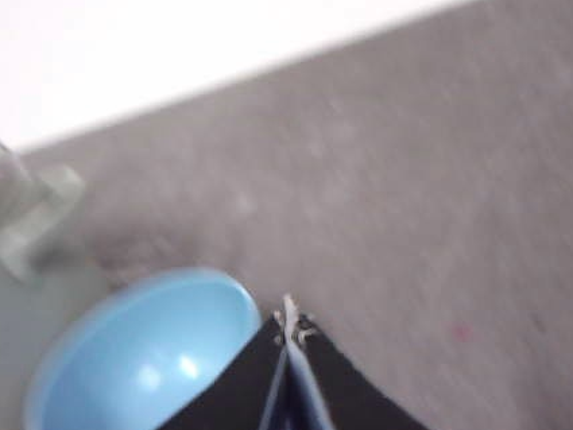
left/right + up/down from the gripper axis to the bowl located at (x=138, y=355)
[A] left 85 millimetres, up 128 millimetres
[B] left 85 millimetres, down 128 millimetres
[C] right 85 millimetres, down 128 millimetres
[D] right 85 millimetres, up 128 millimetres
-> B
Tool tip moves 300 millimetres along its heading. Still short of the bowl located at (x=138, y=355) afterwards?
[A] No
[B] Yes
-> A
